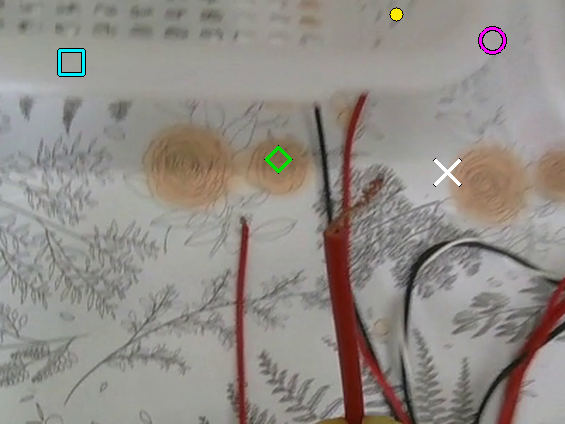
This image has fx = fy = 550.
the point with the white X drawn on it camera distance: 0.270 meters
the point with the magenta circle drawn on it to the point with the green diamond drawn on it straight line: 0.121 meters
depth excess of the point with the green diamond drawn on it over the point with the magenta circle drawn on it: 0.096 meters
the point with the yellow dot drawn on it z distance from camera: 0.226 meters
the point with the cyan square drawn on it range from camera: 0.158 meters
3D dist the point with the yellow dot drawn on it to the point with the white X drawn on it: 0.083 meters
